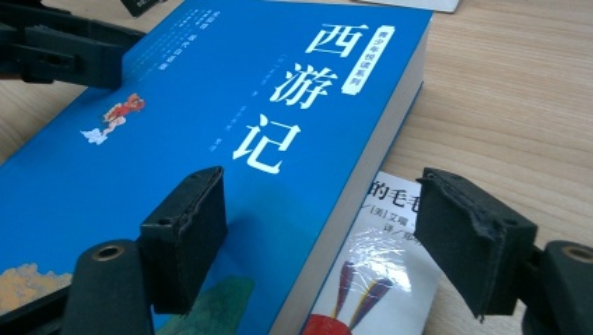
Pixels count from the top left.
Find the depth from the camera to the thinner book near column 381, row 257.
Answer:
Approx. 0.120 metres.
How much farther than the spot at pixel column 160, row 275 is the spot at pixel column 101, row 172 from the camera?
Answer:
Approx. 0.072 metres.
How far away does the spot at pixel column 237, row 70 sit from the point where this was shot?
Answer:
Approx. 0.150 metres.
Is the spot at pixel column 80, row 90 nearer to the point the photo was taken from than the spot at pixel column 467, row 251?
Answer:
No.
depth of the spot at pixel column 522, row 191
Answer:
Approx. 0.131 metres.
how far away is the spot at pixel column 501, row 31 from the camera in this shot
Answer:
Approx. 0.182 metres.
